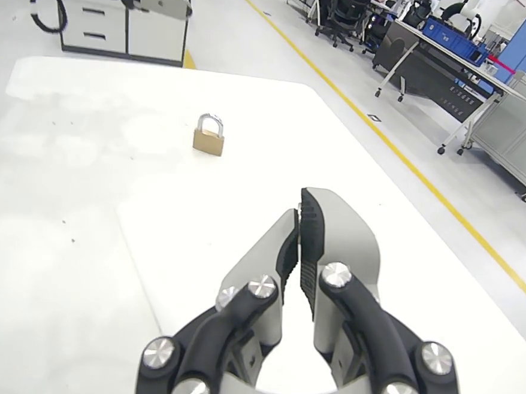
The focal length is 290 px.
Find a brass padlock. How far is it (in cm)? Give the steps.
Pixel: (208, 141)
Edges: (194, 131), (223, 136)
Size in pixels = sqrt((223 - 194)**2 + (136 - 131)**2) = 29 px
Physical size ~ 4.4 cm
Depth = focal length * physical size / size in pixels = 290 * 4.4 / 29 = 44.0 cm
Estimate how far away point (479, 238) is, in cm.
179.5
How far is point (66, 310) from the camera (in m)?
0.240
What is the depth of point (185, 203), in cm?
36.1
